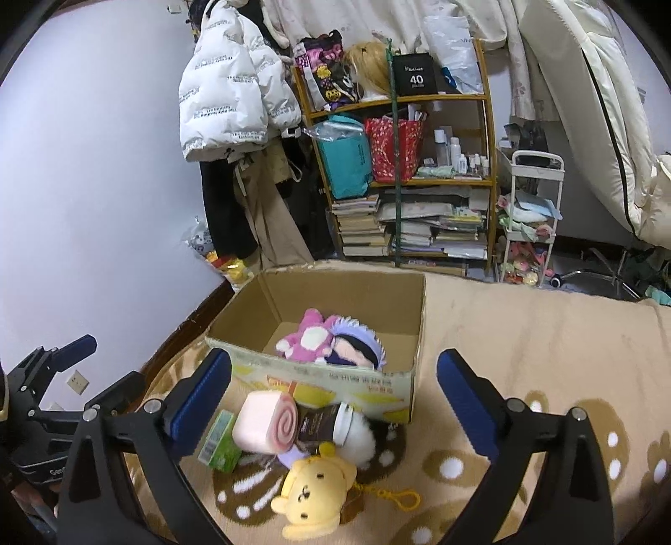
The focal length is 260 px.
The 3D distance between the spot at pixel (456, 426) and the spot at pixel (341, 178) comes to ninety centimetres.
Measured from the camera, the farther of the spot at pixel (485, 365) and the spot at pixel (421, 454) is the spot at pixel (485, 365).
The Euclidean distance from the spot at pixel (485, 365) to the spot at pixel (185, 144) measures eighty-nine centimetres.
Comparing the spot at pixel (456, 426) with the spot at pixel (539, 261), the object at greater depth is the spot at pixel (539, 261).
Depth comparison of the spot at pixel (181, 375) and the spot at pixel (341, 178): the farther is the spot at pixel (341, 178).
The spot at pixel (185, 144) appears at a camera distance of sixty-one centimetres.
